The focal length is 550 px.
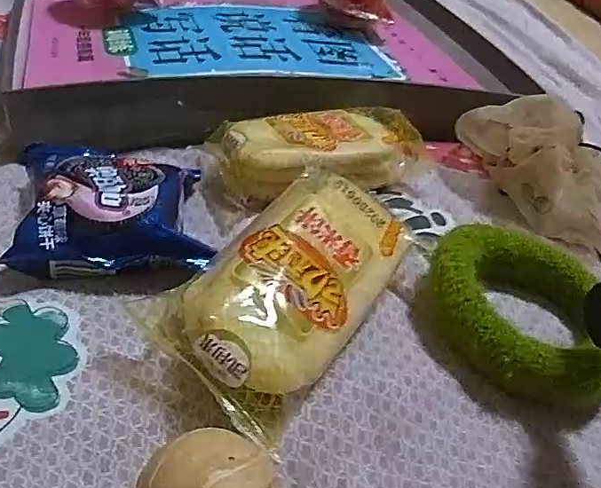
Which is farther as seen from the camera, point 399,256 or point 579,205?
point 579,205

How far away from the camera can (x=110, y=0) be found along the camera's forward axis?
0.323m

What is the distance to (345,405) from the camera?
14.9 cm

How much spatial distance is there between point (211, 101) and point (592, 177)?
18.0 centimetres

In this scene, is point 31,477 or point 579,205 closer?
point 31,477

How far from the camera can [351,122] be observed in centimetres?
24.1

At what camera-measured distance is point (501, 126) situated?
0.236 m

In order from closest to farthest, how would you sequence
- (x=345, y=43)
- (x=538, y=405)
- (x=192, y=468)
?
(x=192, y=468)
(x=538, y=405)
(x=345, y=43)

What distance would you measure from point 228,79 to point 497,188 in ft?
0.444

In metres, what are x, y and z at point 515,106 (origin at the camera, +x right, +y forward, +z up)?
(0.103, 0.238, 0.066)

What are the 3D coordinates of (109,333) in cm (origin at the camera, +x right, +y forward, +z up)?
(-5.5, 15.1, -2.6)

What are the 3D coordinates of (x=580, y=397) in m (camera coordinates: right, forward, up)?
(0.091, 0.152, -0.042)

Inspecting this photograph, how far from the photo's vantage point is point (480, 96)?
11.26 inches

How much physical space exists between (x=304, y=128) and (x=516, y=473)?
0.155 meters

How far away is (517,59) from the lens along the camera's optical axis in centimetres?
43.3

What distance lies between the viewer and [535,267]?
0.195m

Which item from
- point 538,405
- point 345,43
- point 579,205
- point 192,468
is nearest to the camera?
point 192,468

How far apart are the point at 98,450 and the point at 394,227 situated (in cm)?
11.3

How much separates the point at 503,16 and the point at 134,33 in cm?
39.8

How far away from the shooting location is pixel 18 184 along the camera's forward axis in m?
0.199

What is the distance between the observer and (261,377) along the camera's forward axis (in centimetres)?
13.3

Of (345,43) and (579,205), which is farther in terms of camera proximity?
(345,43)
